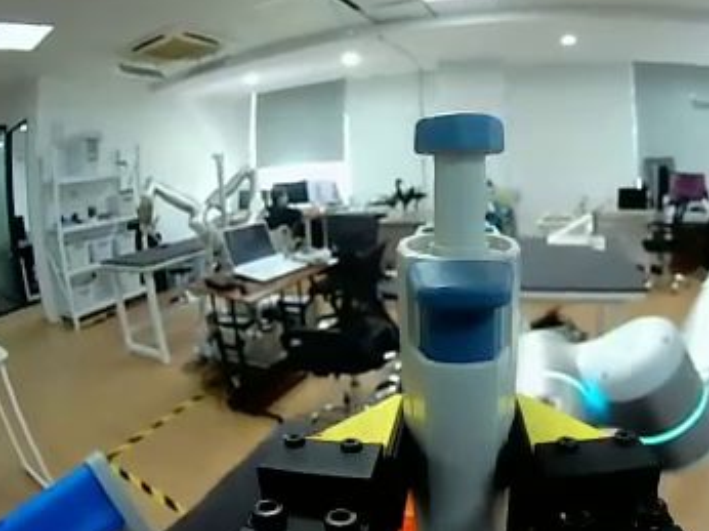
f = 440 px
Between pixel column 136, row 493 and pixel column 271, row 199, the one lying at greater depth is pixel column 271, row 199.
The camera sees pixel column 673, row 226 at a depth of 364 centimeters.
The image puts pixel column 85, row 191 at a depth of 414 centimeters.
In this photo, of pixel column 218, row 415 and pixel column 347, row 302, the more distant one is pixel column 218, row 415.
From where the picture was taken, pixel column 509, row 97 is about 463 centimeters away.
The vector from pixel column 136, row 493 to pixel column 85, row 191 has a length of 366 centimeters.
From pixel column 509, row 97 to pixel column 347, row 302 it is 388 centimeters.
